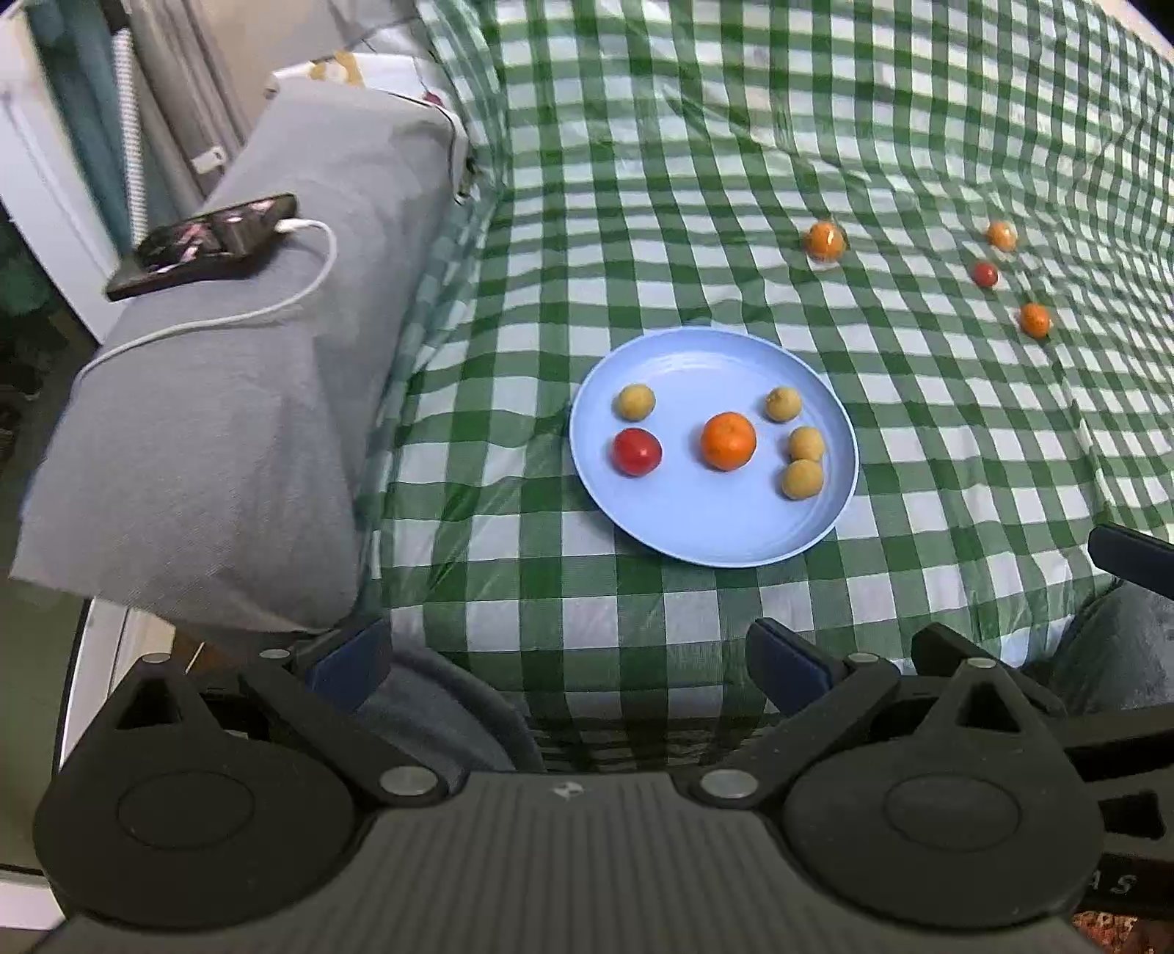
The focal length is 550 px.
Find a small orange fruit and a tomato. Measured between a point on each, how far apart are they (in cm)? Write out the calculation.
Small orange fruit: at (727, 439), depth ≈ 33.6 cm
Tomato: at (633, 448), depth ≈ 33.9 cm
Difference across the image ≈ 6.1 cm
Depth difference = 33.9 − 33.6 = 0.3 cm
Straight-line distance = √(difference across the image² + depth difference²) = √(6.1² + 0.3²) = 6.1 cm
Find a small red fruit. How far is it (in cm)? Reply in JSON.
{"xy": [984, 273], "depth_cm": 43.1}
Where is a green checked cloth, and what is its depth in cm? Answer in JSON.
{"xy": [662, 150], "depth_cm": 54.9}
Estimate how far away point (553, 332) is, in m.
0.419
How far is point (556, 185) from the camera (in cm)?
55.4
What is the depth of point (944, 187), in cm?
50.9
